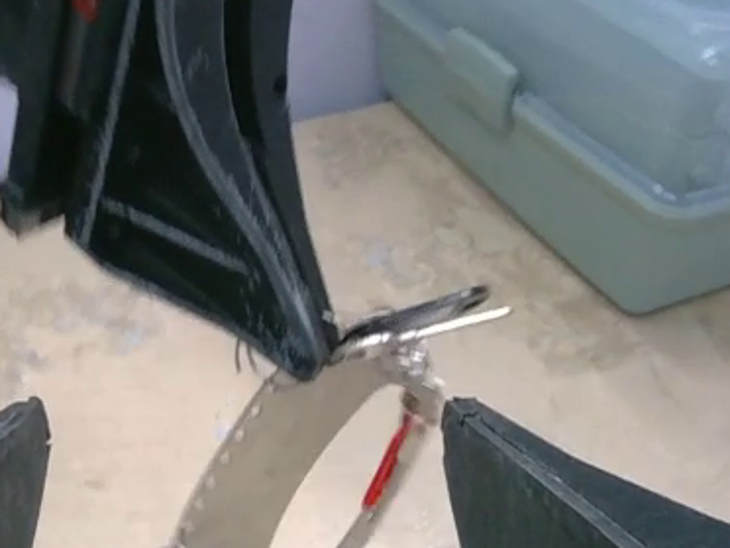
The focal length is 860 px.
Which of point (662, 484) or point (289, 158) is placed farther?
point (662, 484)

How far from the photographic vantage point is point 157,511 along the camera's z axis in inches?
19.75

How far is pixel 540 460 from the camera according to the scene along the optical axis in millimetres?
110

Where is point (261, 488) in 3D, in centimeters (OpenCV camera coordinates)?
(-3.4, 6.9, 27.8)

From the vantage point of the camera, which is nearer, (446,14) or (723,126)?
(723,126)

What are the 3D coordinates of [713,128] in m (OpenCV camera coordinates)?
(0.213, -0.091, 0.555)

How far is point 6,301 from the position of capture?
0.62 m

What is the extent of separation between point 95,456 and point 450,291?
29.2 centimetres

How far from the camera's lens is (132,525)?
49.2 cm

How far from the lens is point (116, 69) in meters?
0.21

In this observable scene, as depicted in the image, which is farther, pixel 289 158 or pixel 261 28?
pixel 289 158

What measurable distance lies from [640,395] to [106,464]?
35.4cm

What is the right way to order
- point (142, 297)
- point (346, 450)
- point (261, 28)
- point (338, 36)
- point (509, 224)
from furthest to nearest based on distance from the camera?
point (338, 36)
point (509, 224)
point (142, 297)
point (346, 450)
point (261, 28)

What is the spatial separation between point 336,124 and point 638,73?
34.5 centimetres

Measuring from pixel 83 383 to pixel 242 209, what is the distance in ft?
1.27

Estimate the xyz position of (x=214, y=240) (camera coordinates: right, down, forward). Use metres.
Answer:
(-0.044, -0.010, 0.242)

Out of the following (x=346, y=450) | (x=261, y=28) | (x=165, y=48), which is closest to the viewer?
(x=165, y=48)

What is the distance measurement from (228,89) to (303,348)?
7.7 centimetres

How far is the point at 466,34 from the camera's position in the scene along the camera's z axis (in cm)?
70.6

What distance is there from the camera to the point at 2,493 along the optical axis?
0.373ft

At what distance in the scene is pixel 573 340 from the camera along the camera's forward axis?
636 mm

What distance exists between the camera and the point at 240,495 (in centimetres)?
27.6

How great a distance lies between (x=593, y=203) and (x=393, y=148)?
0.24m
